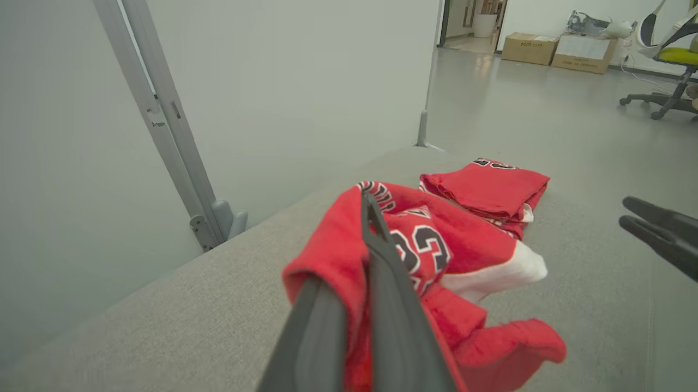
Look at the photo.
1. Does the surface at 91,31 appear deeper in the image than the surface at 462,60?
No
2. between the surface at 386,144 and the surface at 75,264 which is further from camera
surface at 386,144
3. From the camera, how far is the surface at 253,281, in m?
0.328
